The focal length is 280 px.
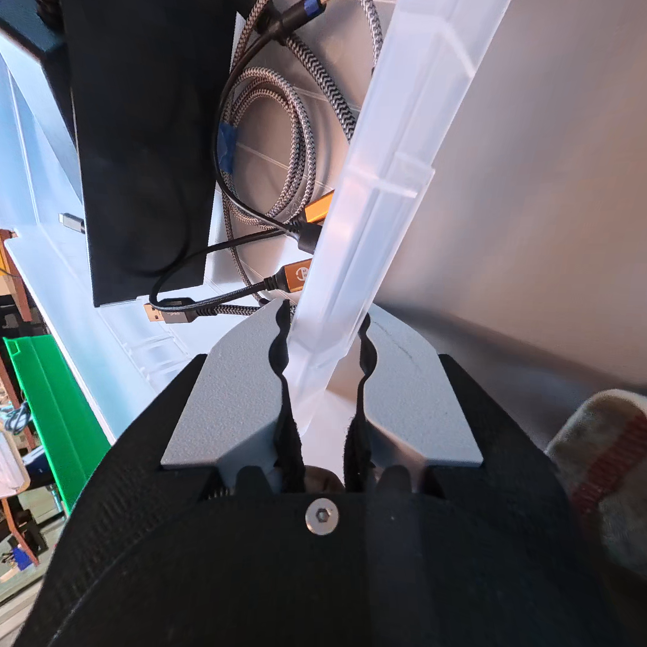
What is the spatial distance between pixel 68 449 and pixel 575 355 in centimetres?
55.6

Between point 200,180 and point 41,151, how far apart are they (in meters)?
0.23

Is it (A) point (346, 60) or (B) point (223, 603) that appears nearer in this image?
(B) point (223, 603)

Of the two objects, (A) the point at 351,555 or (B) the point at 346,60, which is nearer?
(A) the point at 351,555

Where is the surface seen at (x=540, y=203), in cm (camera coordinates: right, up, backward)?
(7.2, 4.0, -9.2)

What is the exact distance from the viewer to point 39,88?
13.8cm

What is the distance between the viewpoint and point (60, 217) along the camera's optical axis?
0.781 feet

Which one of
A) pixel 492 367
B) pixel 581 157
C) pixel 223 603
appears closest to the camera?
pixel 223 603

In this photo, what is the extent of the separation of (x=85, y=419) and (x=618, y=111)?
59.7cm

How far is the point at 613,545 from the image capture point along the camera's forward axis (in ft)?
0.31

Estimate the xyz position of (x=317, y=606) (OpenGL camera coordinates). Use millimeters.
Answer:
(-1, -40, -40)

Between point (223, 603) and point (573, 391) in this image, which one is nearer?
point (223, 603)

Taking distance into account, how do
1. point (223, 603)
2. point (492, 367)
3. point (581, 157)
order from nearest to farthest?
point (223, 603) → point (581, 157) → point (492, 367)

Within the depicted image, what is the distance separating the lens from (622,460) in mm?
90

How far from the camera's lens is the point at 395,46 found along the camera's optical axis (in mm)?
72

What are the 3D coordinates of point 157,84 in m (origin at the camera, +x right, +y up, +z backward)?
(-0.082, 0.118, -0.139)

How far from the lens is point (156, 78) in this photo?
0.449ft

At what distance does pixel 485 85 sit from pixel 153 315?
205 mm

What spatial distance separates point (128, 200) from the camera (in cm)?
15.7

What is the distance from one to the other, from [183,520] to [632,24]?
6.17 inches

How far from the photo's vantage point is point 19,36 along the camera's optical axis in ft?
0.41

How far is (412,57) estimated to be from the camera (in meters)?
0.07

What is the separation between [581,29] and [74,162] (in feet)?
0.78
